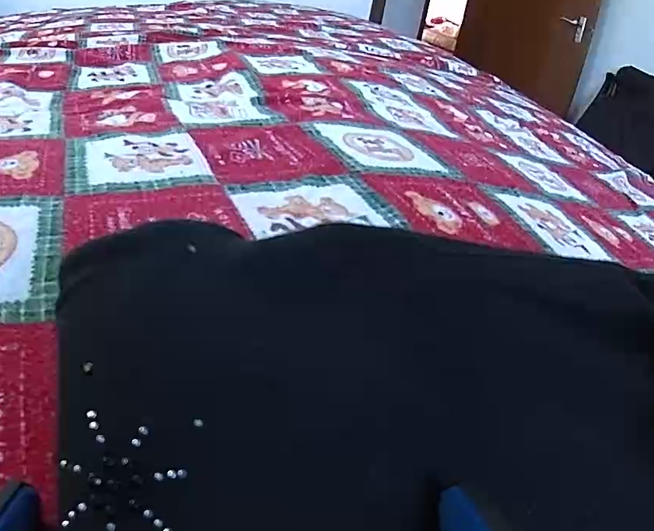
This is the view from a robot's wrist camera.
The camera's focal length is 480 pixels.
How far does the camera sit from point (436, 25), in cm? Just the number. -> 428.6
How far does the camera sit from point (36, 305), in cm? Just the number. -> 14.8
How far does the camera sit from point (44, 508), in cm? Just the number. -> 9.2
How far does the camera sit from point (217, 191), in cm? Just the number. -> 24.8
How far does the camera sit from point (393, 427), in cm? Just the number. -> 11.1
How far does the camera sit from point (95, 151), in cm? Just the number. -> 26.9
